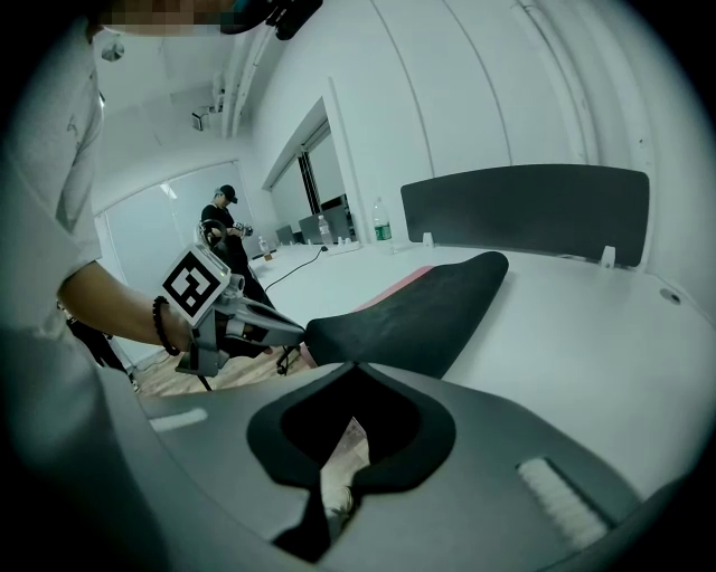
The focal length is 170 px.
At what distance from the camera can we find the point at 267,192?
7.863ft

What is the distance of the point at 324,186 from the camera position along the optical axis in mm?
1427

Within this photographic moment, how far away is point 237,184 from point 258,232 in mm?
861

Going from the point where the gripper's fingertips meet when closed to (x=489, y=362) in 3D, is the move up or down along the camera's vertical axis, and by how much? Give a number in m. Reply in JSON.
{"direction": "down", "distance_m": 0.045}

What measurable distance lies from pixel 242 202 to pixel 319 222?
213.1cm

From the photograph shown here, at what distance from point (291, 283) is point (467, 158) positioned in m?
0.800

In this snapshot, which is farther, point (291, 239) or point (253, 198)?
point (253, 198)

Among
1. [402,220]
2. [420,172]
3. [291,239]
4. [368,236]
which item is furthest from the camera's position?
[291,239]

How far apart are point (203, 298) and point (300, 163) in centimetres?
187.3

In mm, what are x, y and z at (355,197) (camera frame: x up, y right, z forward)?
(499, -20, 927)

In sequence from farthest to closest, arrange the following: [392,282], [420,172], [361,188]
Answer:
[361,188] → [420,172] → [392,282]

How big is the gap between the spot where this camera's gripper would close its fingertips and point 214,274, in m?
0.161

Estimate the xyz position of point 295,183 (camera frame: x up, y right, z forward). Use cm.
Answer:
(112.7, -71.5, 170.8)

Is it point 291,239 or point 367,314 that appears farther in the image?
point 291,239

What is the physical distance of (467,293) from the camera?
0.695 feet

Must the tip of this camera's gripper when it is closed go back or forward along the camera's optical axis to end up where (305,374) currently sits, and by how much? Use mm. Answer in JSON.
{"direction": "back", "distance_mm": 18}

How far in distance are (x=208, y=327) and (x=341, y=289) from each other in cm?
33.5

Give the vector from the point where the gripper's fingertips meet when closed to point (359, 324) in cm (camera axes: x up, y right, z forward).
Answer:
(-1.1, 0.9, 14.3)

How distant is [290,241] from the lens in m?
1.968

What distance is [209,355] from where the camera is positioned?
15.0cm

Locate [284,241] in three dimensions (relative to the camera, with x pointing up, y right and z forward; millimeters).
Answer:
(545, -991, 2133)

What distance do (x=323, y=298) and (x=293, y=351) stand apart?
3.824 ft

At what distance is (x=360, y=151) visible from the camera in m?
0.775

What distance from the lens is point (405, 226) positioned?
2.586 feet

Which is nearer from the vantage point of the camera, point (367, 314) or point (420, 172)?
point (367, 314)

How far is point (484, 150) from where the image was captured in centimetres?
40.6

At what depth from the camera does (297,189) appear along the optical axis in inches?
68.50
